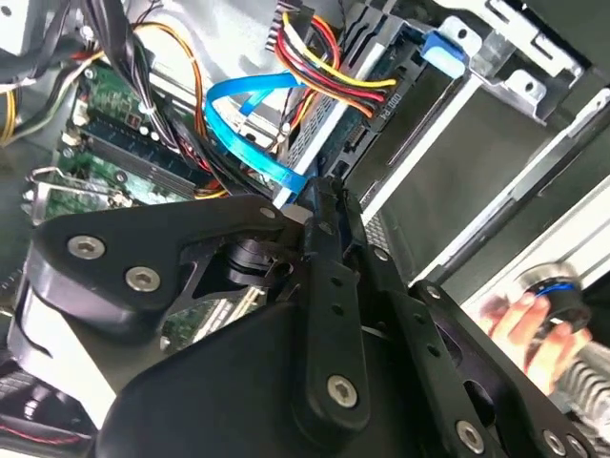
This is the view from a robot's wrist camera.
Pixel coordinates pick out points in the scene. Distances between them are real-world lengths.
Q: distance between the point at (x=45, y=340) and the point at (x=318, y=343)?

~2.0 inches

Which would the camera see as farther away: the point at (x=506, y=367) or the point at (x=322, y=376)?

the point at (x=506, y=367)

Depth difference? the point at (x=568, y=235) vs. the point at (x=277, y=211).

~10.6 inches

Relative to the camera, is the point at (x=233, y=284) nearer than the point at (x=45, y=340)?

no

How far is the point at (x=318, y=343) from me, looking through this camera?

~2.8 inches

